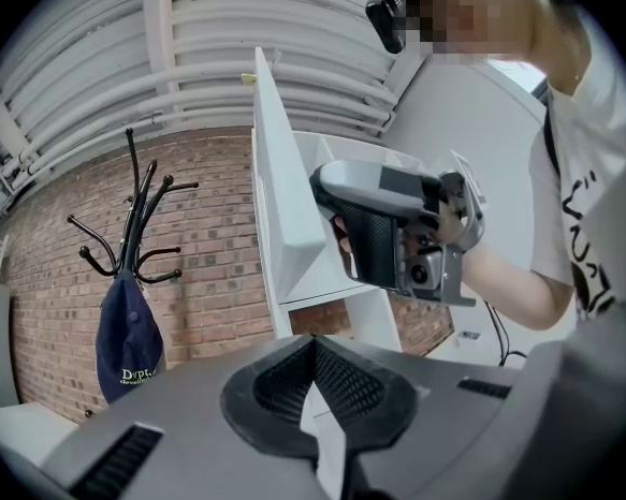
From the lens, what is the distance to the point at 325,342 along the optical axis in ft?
0.314

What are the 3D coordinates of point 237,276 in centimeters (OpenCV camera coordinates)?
(-30.5, 10.6, 61.8)

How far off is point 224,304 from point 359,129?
1.903 meters

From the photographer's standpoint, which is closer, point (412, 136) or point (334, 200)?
point (334, 200)

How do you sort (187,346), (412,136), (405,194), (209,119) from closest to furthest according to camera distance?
(405,194) → (187,346) → (209,119) → (412,136)

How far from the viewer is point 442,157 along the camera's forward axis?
37.85 inches

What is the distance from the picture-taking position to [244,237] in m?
0.689

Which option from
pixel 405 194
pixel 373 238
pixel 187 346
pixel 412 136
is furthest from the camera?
pixel 412 136

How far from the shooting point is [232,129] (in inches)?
38.80

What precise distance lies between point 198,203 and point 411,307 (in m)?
1.247

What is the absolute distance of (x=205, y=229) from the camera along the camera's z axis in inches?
25.75

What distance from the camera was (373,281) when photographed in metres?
0.151

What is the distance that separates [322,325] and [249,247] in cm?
45.7

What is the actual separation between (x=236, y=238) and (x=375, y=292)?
594mm

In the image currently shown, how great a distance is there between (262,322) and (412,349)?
77.0 cm

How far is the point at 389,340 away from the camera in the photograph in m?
0.390

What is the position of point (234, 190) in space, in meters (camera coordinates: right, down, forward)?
(-0.408, -0.314, 0.774)

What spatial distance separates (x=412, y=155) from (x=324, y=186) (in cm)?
163.5

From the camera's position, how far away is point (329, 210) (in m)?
0.132

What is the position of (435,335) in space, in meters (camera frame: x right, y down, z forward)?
(0.734, 0.506, 0.766)

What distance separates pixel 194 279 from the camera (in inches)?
22.13

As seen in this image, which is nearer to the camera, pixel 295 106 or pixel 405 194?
pixel 405 194
